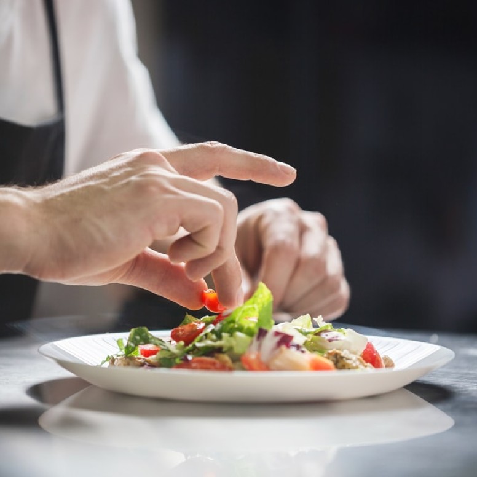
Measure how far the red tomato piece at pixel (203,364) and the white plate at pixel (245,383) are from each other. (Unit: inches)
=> Roughly 2.4 inches
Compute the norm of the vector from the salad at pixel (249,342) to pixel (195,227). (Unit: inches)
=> Roughly 3.6 inches
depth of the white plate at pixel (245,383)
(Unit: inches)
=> Roughly 27.5 inches
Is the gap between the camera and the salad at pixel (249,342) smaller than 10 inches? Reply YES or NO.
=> NO
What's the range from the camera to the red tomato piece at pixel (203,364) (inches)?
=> Roughly 29.6 inches
